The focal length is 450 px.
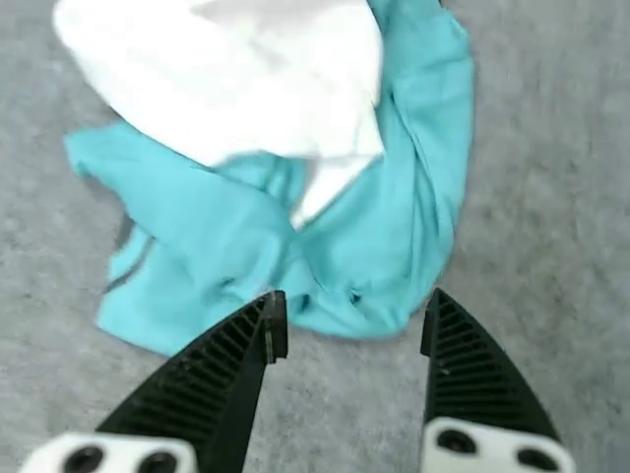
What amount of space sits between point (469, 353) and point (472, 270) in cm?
14.9

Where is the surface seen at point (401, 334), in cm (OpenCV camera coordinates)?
(5.2, 5.5, 23.9)

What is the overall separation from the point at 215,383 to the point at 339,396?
0.162m

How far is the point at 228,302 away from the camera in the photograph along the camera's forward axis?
8.08 inches

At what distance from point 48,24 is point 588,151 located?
0.975ft

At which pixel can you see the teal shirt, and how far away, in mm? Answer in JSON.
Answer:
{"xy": [384, 237], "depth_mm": 232}

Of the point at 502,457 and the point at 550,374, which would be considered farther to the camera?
the point at 550,374

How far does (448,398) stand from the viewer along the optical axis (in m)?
0.087

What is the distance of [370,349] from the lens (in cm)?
23.9

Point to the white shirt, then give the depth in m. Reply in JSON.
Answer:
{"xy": [257, 83], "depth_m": 0.219}

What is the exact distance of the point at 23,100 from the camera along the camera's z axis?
0.795ft

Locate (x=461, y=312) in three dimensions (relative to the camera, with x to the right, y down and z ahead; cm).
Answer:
(4.0, 2.1, 11.5)

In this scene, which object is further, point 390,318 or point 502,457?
point 390,318

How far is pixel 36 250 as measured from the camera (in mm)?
243

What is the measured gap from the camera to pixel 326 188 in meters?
0.225

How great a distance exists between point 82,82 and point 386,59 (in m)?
0.163

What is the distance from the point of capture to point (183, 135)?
20.9cm

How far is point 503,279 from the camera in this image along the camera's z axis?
23.9 centimetres
